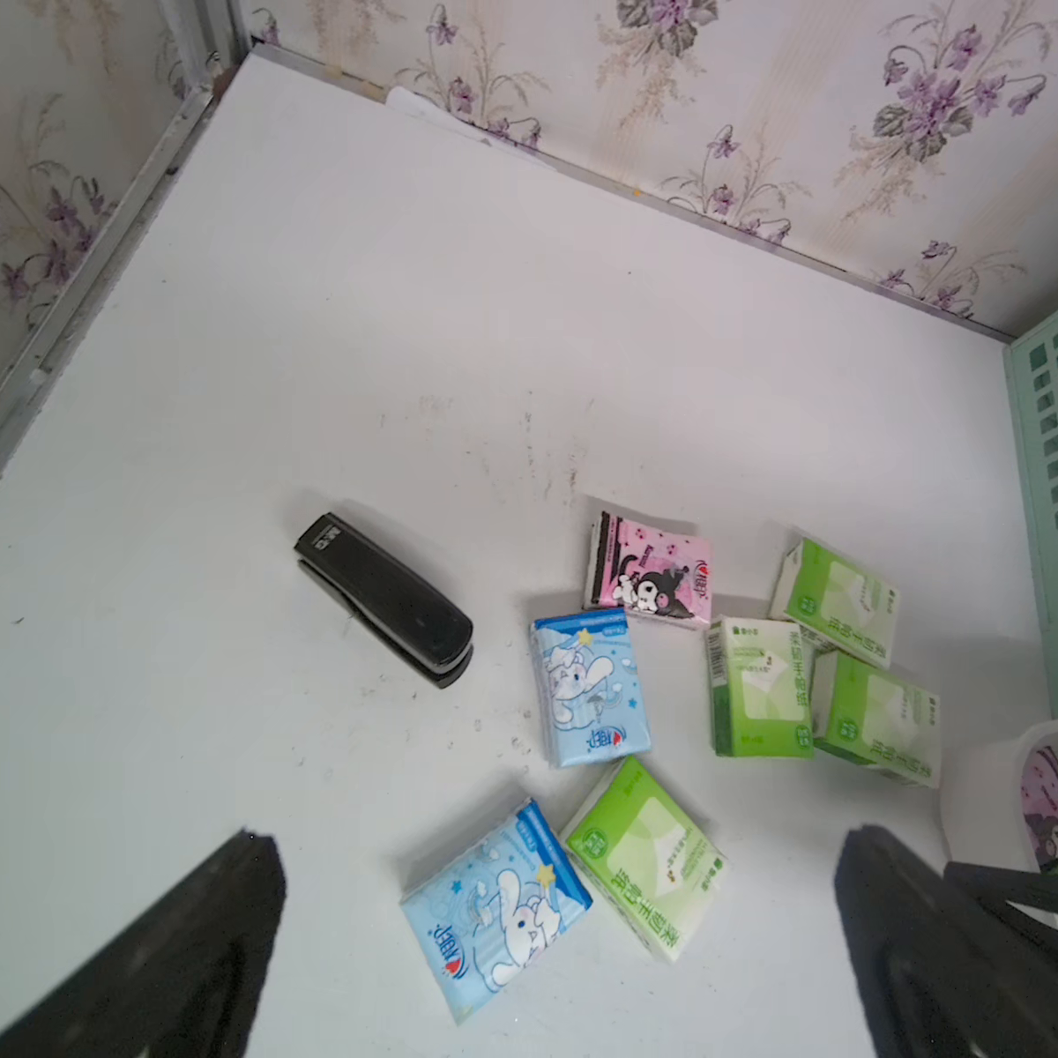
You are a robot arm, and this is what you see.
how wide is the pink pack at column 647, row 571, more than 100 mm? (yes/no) no
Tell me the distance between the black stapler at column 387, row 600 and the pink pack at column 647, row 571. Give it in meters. 0.147 m
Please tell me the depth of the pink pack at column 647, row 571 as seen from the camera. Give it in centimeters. 34.9 cm
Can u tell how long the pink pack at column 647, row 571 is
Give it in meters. 0.073 m
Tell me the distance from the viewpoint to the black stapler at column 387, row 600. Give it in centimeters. 29.4 cm
